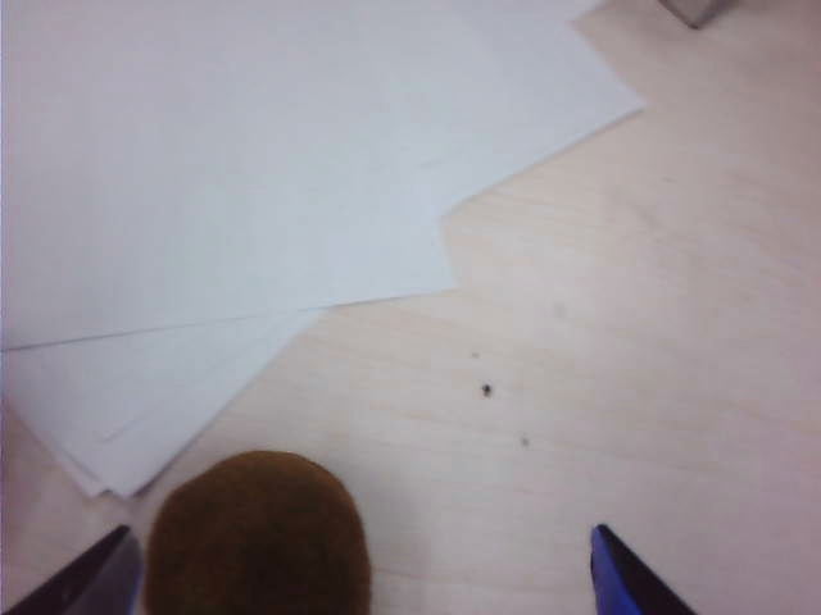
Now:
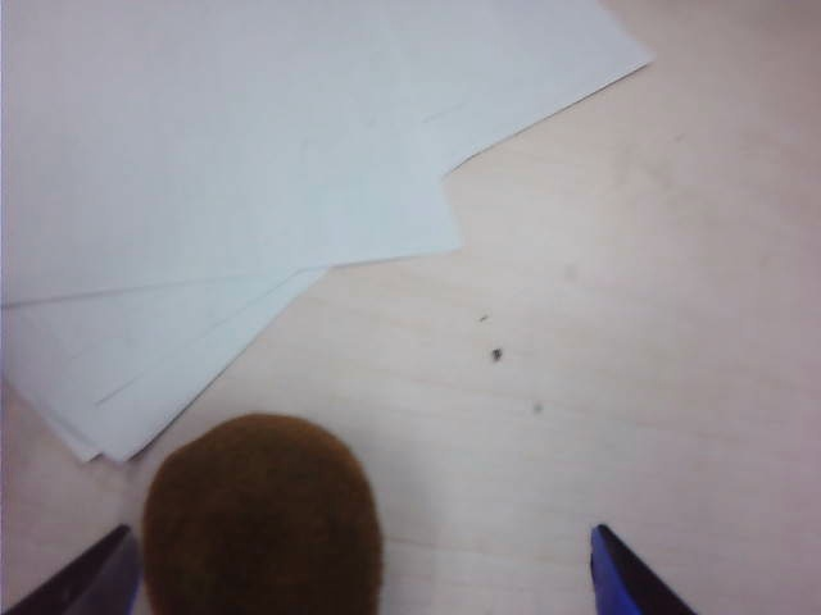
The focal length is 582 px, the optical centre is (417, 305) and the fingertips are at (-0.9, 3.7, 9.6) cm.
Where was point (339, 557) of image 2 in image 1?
[329, 588]
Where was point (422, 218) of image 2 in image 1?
[418, 259]
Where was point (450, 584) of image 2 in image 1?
out of view
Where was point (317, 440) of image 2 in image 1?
[312, 475]
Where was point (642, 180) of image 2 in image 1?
[631, 220]
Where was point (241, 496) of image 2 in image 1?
[239, 530]
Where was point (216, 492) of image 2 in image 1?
[215, 526]
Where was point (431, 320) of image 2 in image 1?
[424, 358]
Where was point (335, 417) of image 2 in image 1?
[330, 453]
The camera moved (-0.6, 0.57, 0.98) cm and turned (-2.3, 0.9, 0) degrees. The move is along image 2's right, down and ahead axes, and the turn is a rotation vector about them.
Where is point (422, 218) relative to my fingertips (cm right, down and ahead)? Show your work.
Match in image 1: (418, 259)
Lens distortion: small
Without the rotation = (418, 259) rotated by (2.3, -0.9, 0) degrees = (409, 235)
Parallax in y = 235 - 218 = 17 px
Pixels from centre = 235 - 305 = -70 px
Depth = (focal length × move down - pixels from centre × move ahead) / parallax = (582 × 0.57 - (-70) × 0.98) / 17 = (331.74 - (-68.6)) / 17 = 400.34 / 17 = 23.5 cm
Right of the camera = (x - centre x) × depth / focal length = (422 - 417) × 23.5 / 582 = 0.2 cm
Down from the camera = (y - centre y) × depth / focal length = (218 - 305) × 23.5 / 582 = -3.5 cm
Offset = (right, down, depth) - fingertips = (0.2, -3.5, 23.5) - (-0.9, 3.7, 9.6) = (1.1, -7.2, 13.9) cm
Is that point where the fingertips would close? no
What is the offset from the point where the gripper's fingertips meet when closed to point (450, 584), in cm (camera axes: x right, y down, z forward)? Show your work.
Match in image 1: out of view, so can't triangulate
Estimated depth ≈ 17.9 cm
Right of the camera = (x - centre x) × depth / focal length = (450 - 417) × 17.9 / 582 = 1.0 cm
Down from the camera = (y - centre y) × depth / focal length = (584 - 305) × 17.9 / 582 = 8.6 cm
Offset = (right, down, depth) - fingertips = (1.0, 8.6, 17.9) - (-0.9, 3.7, 9.6) = (1.9, 4.9, 8.3) cm
Is that point where the fingertips would close? no
